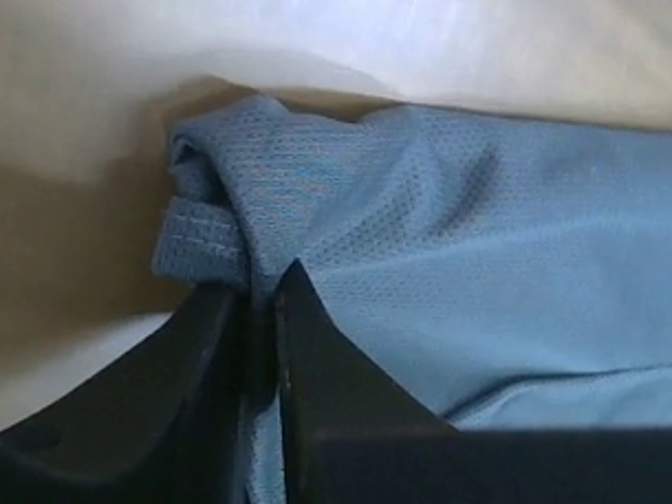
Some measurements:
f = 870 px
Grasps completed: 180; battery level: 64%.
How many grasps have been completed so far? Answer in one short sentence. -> So far, 180 grasps have been completed.
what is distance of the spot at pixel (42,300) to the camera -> About 13.9cm.
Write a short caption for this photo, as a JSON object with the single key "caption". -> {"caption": "Dark gripper jaws pinching the edge of a blue mesh fabric on a pale surface"}
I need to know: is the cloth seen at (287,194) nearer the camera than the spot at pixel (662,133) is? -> Yes.
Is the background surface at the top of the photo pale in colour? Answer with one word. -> Yes
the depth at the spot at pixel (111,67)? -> About 12.9cm.
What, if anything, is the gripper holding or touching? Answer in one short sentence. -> The gripper is pinching the edge of a piece of blue fabric.
